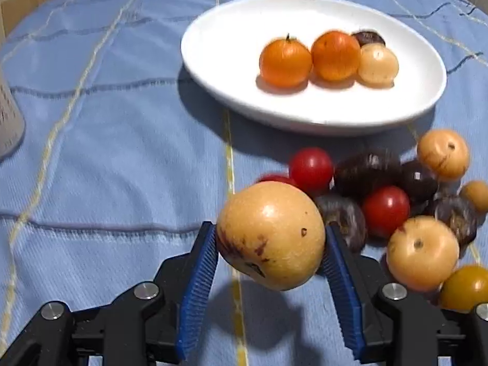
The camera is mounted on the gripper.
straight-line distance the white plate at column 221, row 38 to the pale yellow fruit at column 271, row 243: 0.27 m
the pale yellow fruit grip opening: 0.04 m
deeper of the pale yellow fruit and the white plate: the white plate
